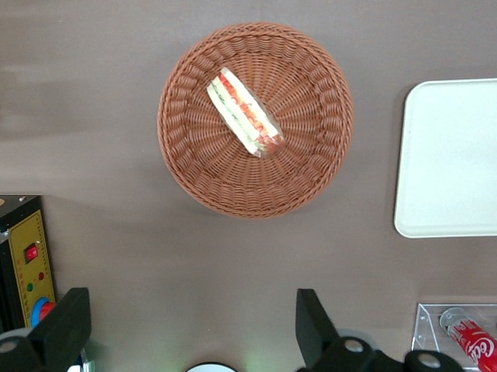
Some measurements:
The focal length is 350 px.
The real width of the basket is roughly 11 inches.
A gripper closing on the sandwich needs an opening of about 2 inches.
The z-distance from the camera to the tray is 23 inches.
Measured point to point, the tray at (460, 158) and the basket at (192, 154) are 17 inches apart.
